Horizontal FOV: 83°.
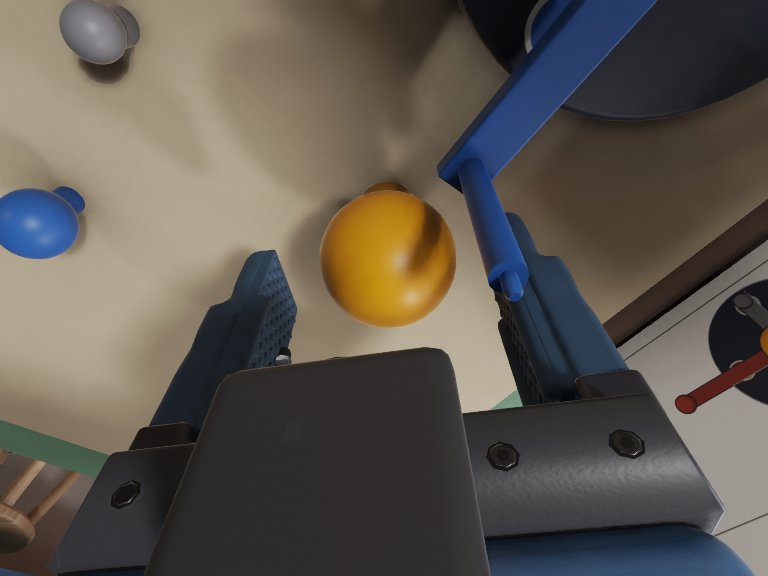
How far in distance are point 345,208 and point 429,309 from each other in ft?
0.148

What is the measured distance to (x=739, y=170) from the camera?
0.599ft

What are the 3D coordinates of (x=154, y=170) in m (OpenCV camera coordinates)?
(-0.096, -0.049, 0.183)

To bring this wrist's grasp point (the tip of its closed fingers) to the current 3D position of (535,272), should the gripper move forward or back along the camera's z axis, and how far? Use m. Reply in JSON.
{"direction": "back", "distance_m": 0.043}

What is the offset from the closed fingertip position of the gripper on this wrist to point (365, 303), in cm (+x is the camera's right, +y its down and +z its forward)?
(-0.7, 1.3, -1.5)

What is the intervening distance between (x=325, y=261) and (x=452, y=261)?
0.141 feet

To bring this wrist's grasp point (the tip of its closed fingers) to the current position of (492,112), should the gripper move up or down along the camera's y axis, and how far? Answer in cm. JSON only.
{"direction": "up", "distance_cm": 4.5}

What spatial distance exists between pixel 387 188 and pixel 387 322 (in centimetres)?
6.2

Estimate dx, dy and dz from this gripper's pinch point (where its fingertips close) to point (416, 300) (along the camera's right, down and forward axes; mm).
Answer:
(10, 12, -15)

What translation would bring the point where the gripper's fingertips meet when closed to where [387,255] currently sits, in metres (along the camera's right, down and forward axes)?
(0.000, -0.002, -0.022)

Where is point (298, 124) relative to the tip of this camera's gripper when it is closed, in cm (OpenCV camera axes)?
(-3.4, -5.6, 1.4)

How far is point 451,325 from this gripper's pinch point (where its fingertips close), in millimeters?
88

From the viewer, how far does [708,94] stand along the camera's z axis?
14.8cm

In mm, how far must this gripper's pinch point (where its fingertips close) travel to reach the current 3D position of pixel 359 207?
24

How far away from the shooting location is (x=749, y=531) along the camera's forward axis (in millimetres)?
201

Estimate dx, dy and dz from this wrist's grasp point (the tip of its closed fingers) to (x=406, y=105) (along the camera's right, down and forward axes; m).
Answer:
(0.008, -0.062, 0.010)

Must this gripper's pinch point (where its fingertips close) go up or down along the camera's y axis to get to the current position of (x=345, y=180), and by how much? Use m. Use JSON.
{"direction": "up", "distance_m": 0.038}

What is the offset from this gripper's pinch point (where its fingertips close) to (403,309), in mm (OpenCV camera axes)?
(6, 15, -15)

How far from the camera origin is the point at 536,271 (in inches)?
4.53

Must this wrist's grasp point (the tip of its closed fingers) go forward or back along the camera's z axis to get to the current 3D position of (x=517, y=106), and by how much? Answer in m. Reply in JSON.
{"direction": "back", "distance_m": 0.027}
